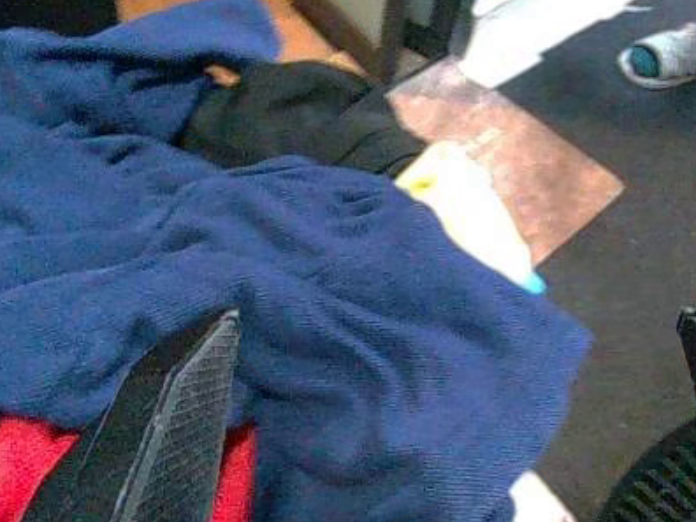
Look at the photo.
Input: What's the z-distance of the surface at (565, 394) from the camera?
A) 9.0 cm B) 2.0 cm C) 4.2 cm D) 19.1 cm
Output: D)
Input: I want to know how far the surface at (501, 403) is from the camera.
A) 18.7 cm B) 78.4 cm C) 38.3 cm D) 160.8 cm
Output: A)
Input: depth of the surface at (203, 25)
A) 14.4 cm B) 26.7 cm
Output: B)
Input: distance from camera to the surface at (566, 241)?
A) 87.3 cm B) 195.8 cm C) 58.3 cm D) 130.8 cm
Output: A)
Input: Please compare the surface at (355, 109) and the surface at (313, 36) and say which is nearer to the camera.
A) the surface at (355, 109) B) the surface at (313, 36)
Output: A)
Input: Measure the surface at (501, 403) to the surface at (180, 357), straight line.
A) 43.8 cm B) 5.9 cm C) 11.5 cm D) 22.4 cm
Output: C)
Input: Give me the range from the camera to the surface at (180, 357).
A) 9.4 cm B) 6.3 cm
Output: A)
